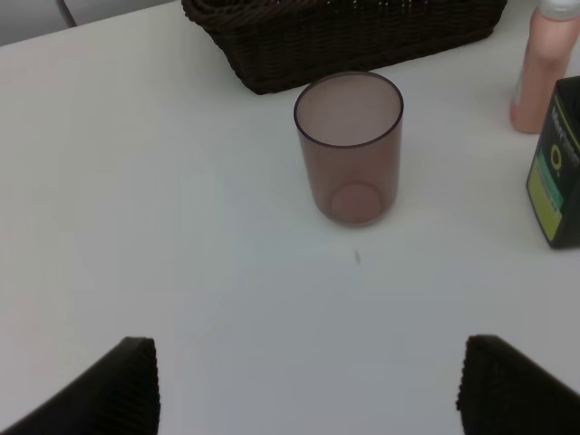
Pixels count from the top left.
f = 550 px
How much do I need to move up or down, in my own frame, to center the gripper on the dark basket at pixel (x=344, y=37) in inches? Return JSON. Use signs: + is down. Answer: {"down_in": -1.4}
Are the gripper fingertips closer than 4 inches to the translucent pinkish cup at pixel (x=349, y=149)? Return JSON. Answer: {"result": false}
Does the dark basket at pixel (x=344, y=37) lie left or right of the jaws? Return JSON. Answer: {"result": "right"}
